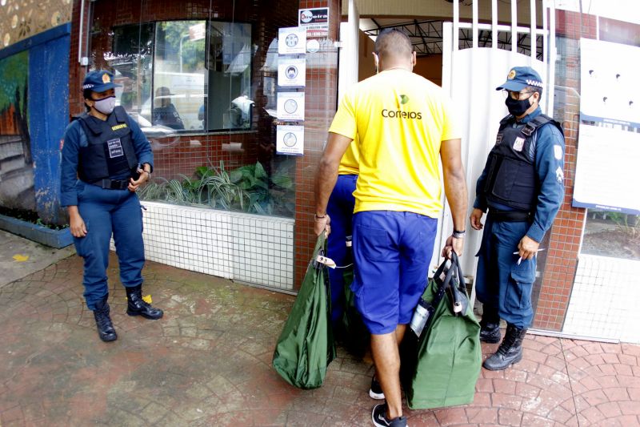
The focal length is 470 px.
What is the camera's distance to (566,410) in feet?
9.11

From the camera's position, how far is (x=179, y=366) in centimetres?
316

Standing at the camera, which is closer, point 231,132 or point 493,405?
point 493,405

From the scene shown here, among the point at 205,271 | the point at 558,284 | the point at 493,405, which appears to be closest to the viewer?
the point at 493,405

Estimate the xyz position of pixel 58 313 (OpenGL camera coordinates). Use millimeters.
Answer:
(-2169, -830, -3895)

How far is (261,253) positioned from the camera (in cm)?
432

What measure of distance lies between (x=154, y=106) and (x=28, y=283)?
229cm

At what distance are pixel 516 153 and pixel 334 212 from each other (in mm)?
1204

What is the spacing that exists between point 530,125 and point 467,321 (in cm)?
130

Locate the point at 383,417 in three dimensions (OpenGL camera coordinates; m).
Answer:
(0.35, -1.13, -2.59)

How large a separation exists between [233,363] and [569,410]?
2.12 m

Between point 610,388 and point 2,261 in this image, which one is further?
point 2,261

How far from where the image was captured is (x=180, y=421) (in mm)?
2650

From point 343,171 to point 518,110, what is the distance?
116 cm

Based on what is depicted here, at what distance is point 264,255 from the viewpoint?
4309 millimetres

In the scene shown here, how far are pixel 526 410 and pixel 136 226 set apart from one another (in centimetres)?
301

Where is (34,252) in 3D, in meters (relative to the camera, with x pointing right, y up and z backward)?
(-3.27, -0.45, -5.37)

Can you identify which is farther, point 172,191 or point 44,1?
point 44,1

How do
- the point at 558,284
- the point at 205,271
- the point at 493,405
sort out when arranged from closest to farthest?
the point at 493,405
the point at 558,284
the point at 205,271

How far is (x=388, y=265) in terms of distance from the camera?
2447 millimetres

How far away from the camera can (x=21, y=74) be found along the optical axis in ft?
20.5

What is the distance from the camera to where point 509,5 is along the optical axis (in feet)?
22.1

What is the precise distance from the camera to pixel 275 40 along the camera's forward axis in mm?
4238
